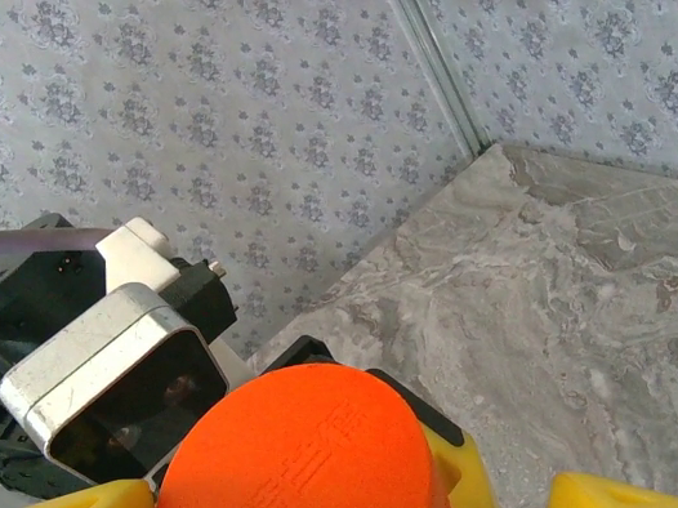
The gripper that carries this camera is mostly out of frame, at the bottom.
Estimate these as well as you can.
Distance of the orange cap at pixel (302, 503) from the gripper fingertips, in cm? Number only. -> 1.6
